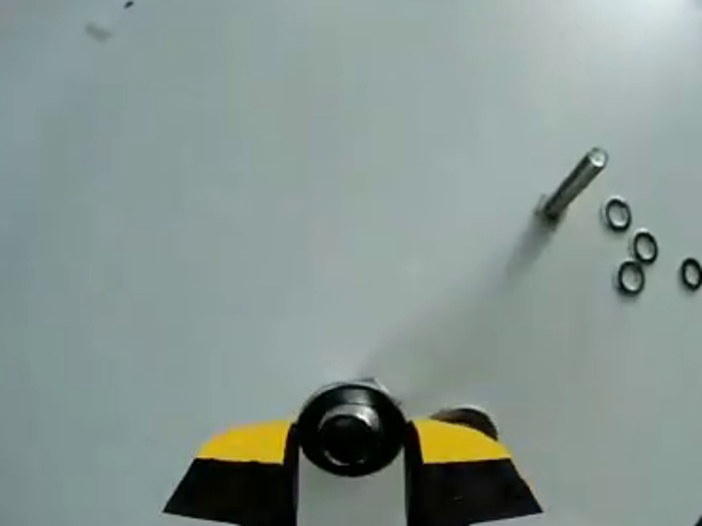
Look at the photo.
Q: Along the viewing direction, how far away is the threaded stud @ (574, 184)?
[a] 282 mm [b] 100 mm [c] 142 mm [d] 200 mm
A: [c] 142 mm
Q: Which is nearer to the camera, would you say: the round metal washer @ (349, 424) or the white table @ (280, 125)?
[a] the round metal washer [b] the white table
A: [a] the round metal washer
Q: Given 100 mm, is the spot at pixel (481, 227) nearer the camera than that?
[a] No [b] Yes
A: [a] No
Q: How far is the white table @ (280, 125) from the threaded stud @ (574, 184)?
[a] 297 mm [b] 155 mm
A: [b] 155 mm
